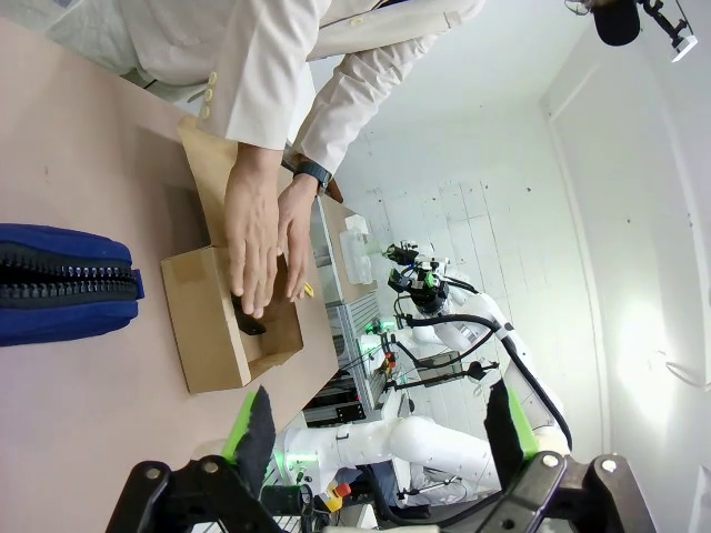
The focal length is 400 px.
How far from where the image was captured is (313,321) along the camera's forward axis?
1.047 metres

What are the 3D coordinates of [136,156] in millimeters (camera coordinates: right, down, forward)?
(-300, -160, 480)

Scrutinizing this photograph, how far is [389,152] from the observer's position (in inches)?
134.28

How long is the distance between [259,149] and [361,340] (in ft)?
5.344

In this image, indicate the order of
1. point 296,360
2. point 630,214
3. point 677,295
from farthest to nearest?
1. point 630,214
2. point 677,295
3. point 296,360

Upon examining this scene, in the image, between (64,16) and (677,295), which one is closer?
(64,16)

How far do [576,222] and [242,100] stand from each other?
349.5 cm

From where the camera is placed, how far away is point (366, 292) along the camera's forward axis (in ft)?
7.933

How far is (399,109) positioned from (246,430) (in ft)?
10.539

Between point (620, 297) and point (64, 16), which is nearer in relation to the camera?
point (64, 16)

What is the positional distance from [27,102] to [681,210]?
2.468 m

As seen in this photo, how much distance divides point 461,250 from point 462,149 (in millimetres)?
882

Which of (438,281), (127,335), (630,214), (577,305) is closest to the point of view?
(127,335)

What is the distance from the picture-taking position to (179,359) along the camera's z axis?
49.4cm

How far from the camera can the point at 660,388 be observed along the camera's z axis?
2113 mm

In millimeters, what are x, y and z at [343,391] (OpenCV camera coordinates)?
(-64, 660, 2175)

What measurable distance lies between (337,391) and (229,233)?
6.141 feet

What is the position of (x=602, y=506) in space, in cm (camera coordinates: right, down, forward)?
(6.8, 6.5, 8.3)

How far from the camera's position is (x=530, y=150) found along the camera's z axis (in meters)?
3.213

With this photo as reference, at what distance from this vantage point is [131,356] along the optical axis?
40.8 cm

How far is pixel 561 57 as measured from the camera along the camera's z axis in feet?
7.584

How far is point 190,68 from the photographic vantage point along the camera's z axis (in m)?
0.588

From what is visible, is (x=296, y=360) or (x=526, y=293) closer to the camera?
(x=296, y=360)
